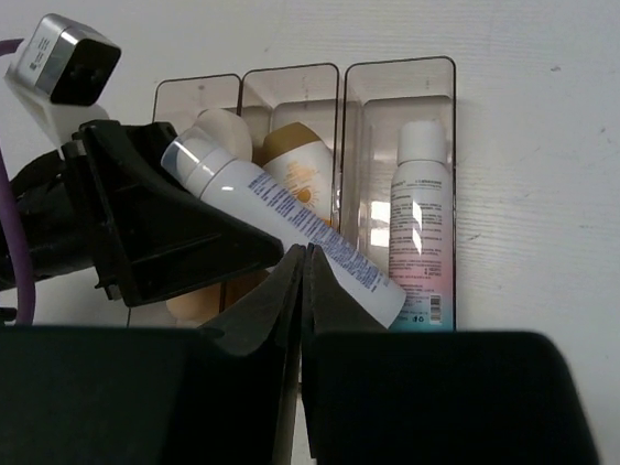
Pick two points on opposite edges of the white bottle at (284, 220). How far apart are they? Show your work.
Physical size ~ 16.7 cm
Edges: (171, 143), (403, 302)
Size in the image = sqrt((403 - 171)**2 + (302 - 143)**2) = 281 px
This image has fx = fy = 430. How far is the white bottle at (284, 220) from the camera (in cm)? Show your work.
Depth = focal length * physical size / size in the image = 430 * 16.7 / 281 = 25.6 cm
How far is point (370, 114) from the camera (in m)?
0.366
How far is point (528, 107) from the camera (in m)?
0.332
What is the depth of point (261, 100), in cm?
36.7
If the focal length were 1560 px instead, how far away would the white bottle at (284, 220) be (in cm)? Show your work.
Depth = focal length * physical size / size in the image = 1560 * 16.7 / 281 = 92.7 cm
